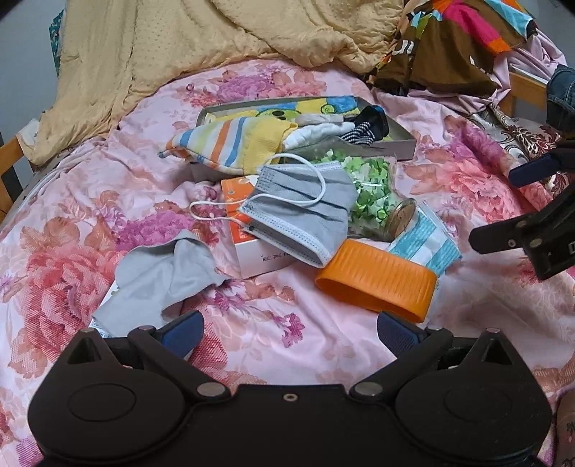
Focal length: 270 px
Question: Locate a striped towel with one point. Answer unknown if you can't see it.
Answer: (x=233, y=138)

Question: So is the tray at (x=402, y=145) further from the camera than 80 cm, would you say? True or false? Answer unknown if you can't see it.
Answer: false

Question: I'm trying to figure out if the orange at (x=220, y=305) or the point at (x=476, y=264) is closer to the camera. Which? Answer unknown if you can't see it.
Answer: unknown

